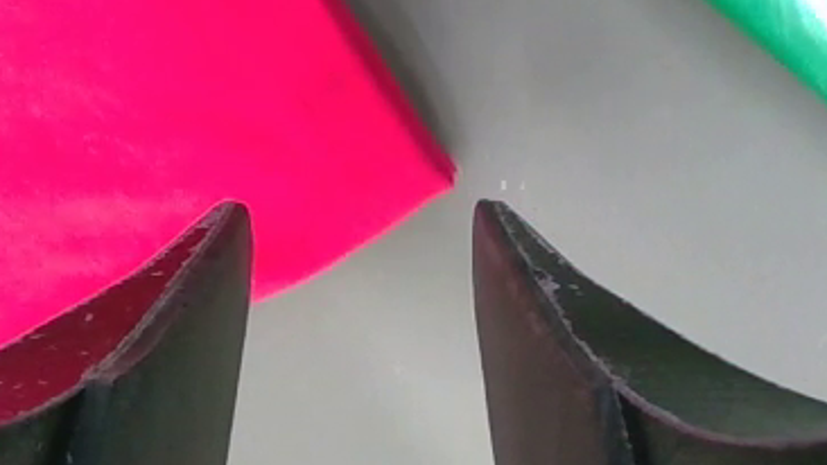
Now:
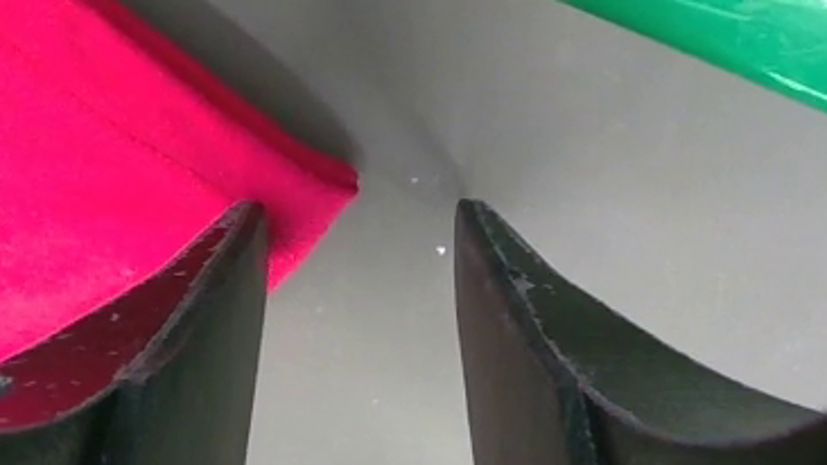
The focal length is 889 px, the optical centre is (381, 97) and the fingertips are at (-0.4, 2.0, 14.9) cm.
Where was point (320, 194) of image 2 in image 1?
[421, 180]
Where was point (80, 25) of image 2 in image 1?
out of view
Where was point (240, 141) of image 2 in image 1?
[375, 114]
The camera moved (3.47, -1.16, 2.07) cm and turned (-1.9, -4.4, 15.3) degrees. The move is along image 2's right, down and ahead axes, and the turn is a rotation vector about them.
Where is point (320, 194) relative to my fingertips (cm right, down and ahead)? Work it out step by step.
Same point in image 1: (421, 180)
Lens distortion: small
With the camera's turn undone = (421, 180) rotated by (1.9, 4.4, -15.3) degrees = (506, 129)
Shift in x = 506 - 320 = 186 px
Pixels from centre = 506 - 381 = 125 px
Depth = (focal length × move right - pixels from centre × move ahead) / shift = (889 × 3.47 - 125 × 2.07) / 186 = (3084.83 - 258.75) / 186 = 2826.08 / 186 = 15.2 cm
Right of the camera = (x - centre x) × depth / focal length = (320 - 381) × 15.2 / 889 = -1.0 cm
Down from the camera = (y - centre y) × depth / focal length = (194 - 97) × 15.2 / 889 = 1.7 cm
Offset = (right, down, depth) - fingertips = (-1.0, 1.7, 15.2) - (-0.4, 2.0, 14.9) = (-0.6, -0.3, 0.3) cm
Would closing now pinch that exact spot? yes
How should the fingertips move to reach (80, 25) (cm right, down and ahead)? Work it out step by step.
Same point in image 1: out of view, so can't triangulate
Depth ≈ 13.6 cm
Right of the camera = (x - centre x) × depth / focal length = (80 - 381) × 13.6 / 889 = -4.6 cm
Down from the camera = (y - centre y) × depth / focal length = (25 - 97) × 13.6 / 889 = -1.1 cm
Offset = (right, down, depth) - fingertips = (-4.6, -1.1, 13.6) - (-0.4, 2.0, 14.9) = (-4.2, -3.1, -1.3) cm
Would closing now pinch that exact spot? no
